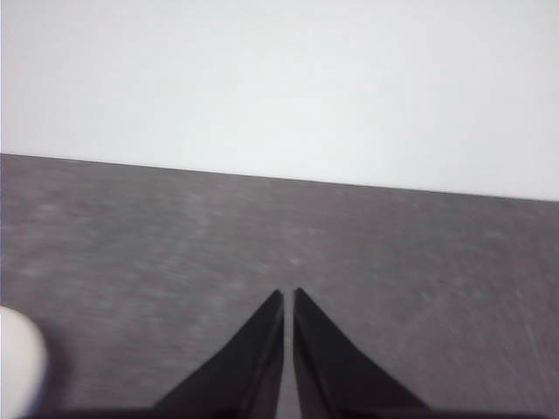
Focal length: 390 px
What's the spatial distance between the desk located at <131, 226> and the surface at <327, 180>? Round it. Answer: 36 cm
Between the white plate located at <17, 362> and the desk located at <131, 226>, which is at greater depth? Answer: The desk
What's the depth of the surface at <521, 87> in this frame? Round it. Answer: 63 cm
hey which is further back, the surface at <61, 227> or the surface at <327, 180> Answer: The surface at <327, 180>
